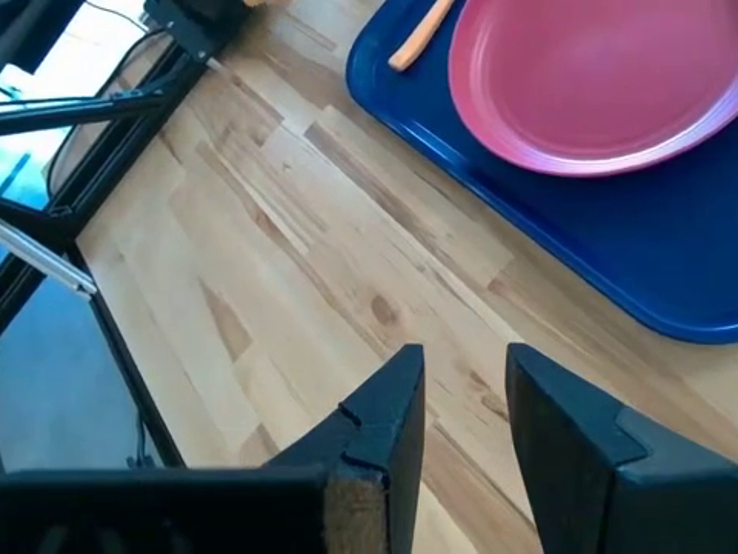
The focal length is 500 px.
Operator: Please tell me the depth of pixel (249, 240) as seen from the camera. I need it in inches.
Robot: Close to 21.7 in.
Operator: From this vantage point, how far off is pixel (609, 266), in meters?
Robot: 0.345 m.
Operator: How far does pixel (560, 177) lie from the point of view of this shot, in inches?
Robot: About 15.1 in.
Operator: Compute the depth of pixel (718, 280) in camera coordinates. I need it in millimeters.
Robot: 306 mm or so.
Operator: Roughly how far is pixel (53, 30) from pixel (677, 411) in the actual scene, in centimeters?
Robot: Close to 108.7 cm.
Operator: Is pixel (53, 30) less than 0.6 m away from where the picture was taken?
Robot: No.
